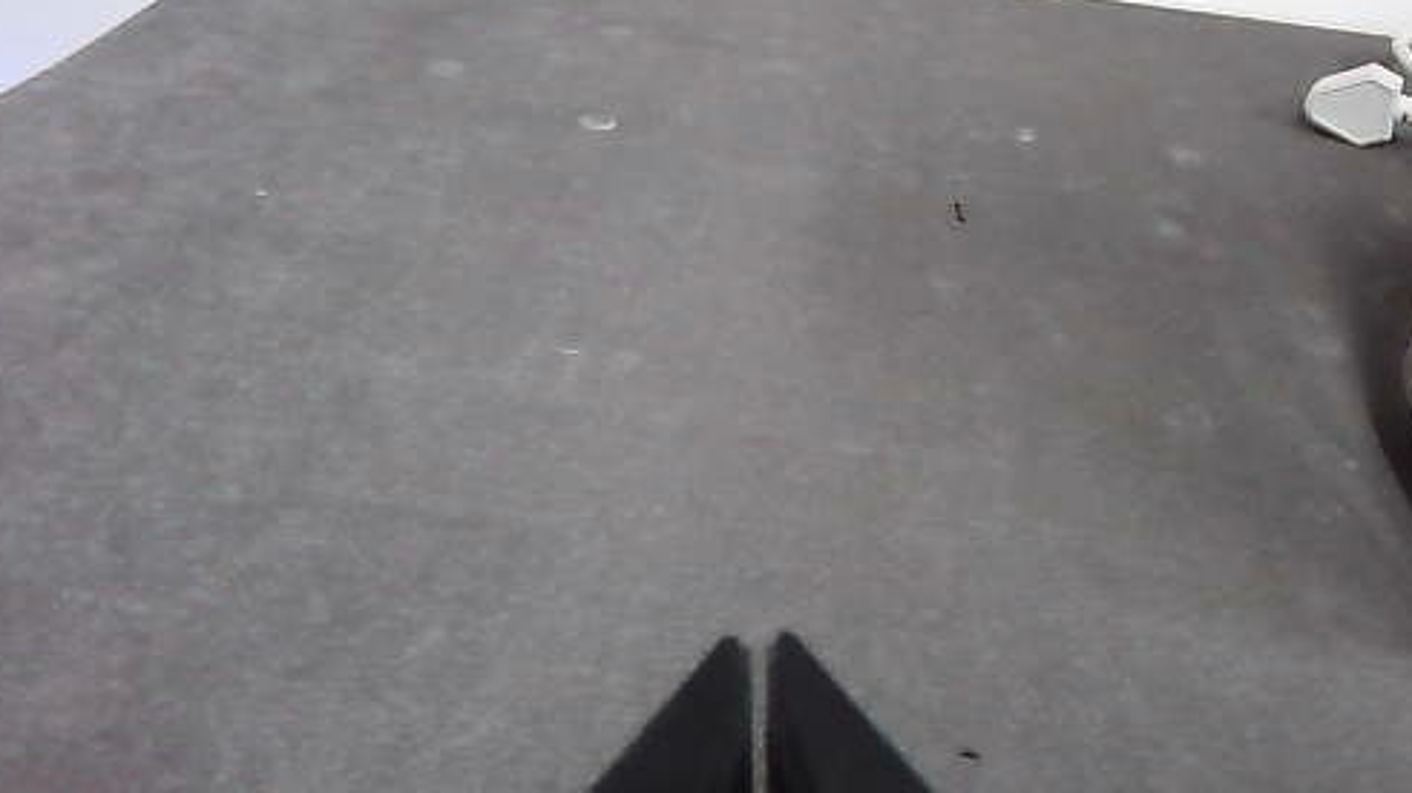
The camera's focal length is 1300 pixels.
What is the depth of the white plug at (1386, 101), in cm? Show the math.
True size: about 3.2 cm
Endpoints: (1379, 64), (1393, 137)
Size in pixels = sqrt((1393 - 1379)^2 + (137 - 64)^2) = 74 px
Depth = focal length * true size / size in pixels = 1300 * 3.2 / 74 = 56.2 cm
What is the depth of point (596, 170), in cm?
48.2
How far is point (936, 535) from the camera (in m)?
0.325
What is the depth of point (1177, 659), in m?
0.297
